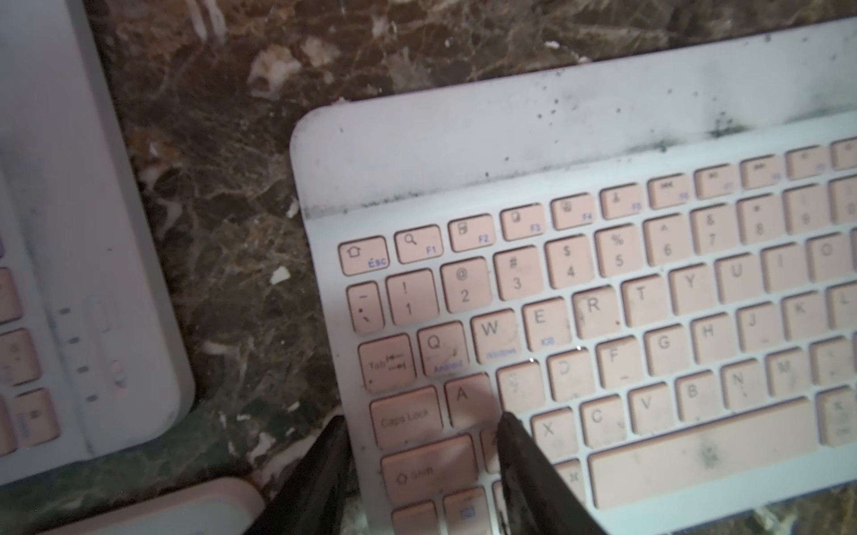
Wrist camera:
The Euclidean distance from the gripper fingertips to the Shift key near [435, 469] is 1 cm.
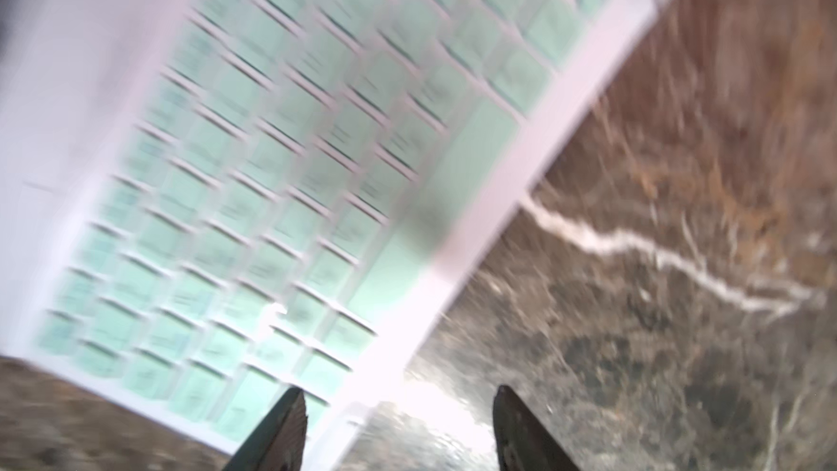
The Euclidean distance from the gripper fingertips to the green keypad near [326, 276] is 5 cm.
